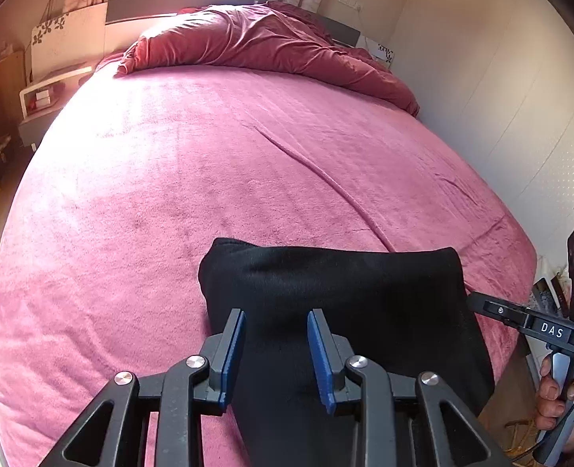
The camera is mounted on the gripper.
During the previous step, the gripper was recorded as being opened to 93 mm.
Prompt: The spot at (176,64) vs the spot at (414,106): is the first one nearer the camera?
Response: Yes.

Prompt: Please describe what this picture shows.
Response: The picture shows a bed with a pink cover and a bunched-up red covering at its far end, while a dark piece of fabric lies in front of black gripper jaws and a hand holds a similar device at the right.

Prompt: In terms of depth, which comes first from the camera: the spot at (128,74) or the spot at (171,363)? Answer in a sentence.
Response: Of the spot at (171,363) and the spot at (128,74), the one nearer the lens is the spot at (171,363).

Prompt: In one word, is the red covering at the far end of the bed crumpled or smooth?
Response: Crumpled

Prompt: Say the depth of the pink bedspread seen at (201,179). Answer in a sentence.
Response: In this image, the depth of the pink bedspread seen at (201,179) is roughly 0.309 m.

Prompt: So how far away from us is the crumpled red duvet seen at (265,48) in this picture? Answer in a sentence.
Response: The distance from the camera to the crumpled red duvet seen at (265,48) is 0.769 m.

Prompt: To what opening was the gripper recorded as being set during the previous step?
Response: 93 mm

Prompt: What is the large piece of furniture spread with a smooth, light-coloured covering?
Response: A bed

